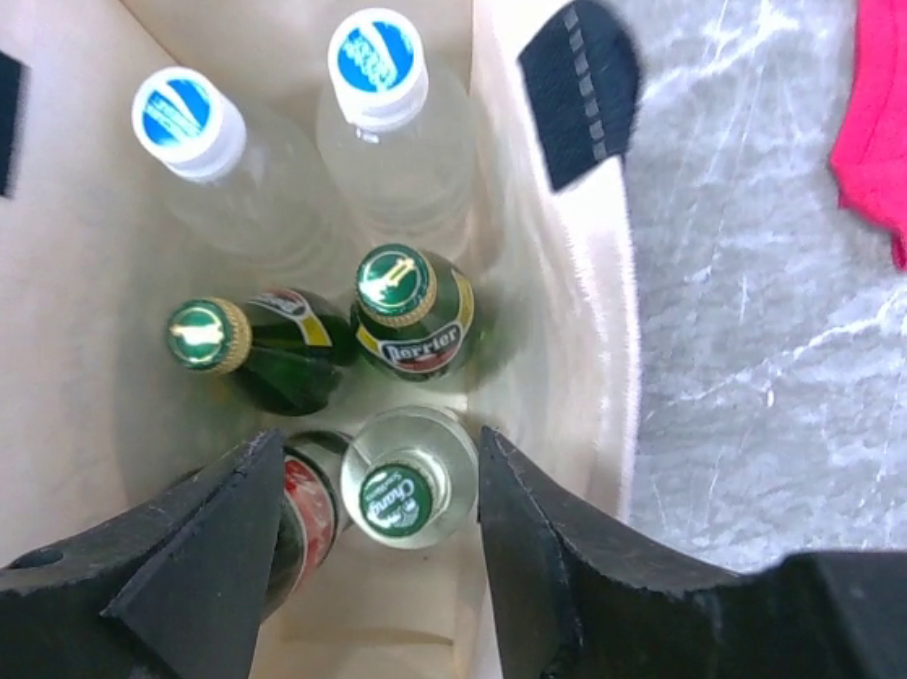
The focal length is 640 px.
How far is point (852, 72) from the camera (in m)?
0.380
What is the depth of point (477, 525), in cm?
37.3
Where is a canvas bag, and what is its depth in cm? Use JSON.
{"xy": [17, 355], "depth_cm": 19.4}
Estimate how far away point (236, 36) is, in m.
0.241
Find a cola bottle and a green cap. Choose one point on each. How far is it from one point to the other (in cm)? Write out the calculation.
Cola bottle: at (304, 508), depth ≈ 24.6 cm
Green cap: at (416, 477), depth ≈ 23.5 cm
Offset in the image plane ≈ 4.5 cm
Depth offset = 24.6 - 23.5 = 1.1 cm
Total distance = sqrt(offset in the image plane^2 + depth offset^2) = sqrt(4.5^2 + 1.1^2) = 4.6 cm
